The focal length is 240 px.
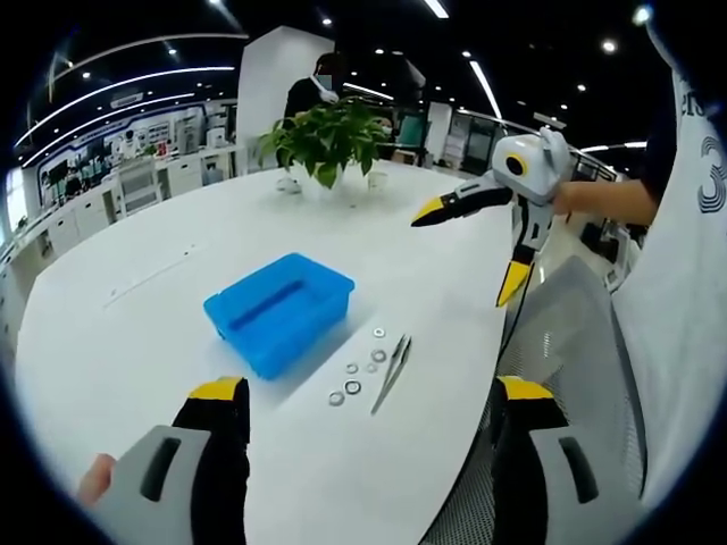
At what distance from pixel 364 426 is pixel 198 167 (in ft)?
9.49

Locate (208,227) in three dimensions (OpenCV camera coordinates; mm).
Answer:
(-419, -123, 520)

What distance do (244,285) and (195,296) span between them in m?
0.12

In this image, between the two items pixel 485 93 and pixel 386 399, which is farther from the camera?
pixel 485 93

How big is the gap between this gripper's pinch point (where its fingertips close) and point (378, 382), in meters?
0.15

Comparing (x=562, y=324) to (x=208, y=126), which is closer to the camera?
(x=562, y=324)

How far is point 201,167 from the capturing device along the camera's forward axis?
199.9 centimetres

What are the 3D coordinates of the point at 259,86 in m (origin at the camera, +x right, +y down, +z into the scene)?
(-1.610, -2.769, 2.459)

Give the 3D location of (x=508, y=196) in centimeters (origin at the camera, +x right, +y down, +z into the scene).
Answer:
(17.0, -9.5, 24.7)

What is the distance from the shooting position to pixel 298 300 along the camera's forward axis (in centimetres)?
34.6

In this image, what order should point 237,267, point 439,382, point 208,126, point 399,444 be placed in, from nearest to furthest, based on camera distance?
point 399,444 → point 439,382 → point 237,267 → point 208,126

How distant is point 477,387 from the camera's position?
0.824 ft

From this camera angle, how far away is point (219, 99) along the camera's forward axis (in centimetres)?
309.5

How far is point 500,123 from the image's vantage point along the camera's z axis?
4.63 metres

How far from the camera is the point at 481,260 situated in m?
0.53

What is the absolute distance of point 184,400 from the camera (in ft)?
0.59

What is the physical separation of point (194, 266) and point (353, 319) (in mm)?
334

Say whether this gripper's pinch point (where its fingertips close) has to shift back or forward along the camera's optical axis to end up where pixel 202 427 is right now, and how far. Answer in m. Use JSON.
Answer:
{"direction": "back", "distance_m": 0.059}

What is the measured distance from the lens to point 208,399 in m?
0.07

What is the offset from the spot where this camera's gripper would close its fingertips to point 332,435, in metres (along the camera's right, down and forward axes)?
(-0.039, 0.098, 0.078)

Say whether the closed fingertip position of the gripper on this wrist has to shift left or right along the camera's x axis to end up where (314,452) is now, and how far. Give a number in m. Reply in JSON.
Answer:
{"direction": "left", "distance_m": 0.055}

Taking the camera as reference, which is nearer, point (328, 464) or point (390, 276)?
point (328, 464)

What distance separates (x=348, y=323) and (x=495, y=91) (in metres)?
5.90

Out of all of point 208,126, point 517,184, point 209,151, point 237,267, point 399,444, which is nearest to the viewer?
point 399,444

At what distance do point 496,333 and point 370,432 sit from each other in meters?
0.25

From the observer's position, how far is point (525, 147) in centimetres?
18.2

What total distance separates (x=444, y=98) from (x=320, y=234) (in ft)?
20.91
